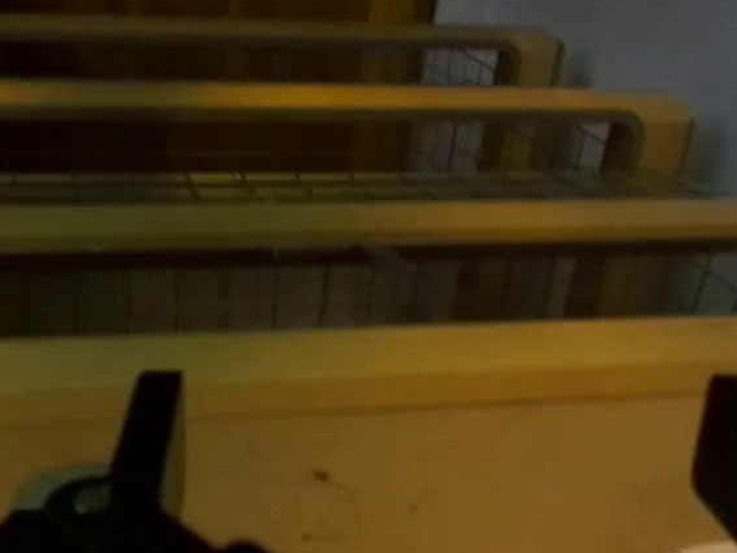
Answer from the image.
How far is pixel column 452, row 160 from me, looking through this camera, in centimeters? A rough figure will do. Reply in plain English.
In camera coordinates, pixel column 452, row 160 has a depth of 73 cm.
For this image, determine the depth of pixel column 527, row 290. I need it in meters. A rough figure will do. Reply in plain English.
Pixel column 527, row 290 sits 0.49 m from the camera.
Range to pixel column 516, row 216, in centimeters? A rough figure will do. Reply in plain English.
Pixel column 516, row 216 appears at a camera distance of 47 cm.
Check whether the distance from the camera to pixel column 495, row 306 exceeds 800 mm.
nope
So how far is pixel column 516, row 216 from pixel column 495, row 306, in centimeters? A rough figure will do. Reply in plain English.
The distance from pixel column 516, row 216 to pixel column 495, row 306 is 5 cm.
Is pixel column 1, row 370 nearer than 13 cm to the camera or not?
nope
